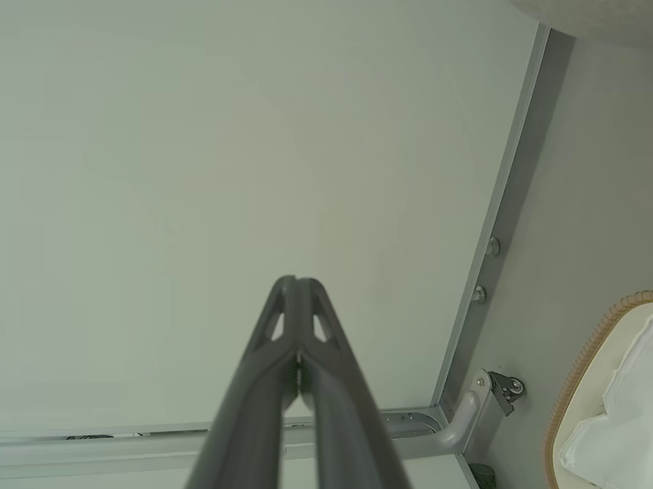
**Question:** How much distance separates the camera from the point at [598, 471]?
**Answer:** around 0.469 meters

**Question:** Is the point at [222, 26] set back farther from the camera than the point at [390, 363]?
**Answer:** no

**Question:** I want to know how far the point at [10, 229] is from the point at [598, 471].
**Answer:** around 0.863 meters

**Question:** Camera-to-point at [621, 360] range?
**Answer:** around 0.435 meters

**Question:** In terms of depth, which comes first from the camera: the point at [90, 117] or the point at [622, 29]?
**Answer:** the point at [622, 29]

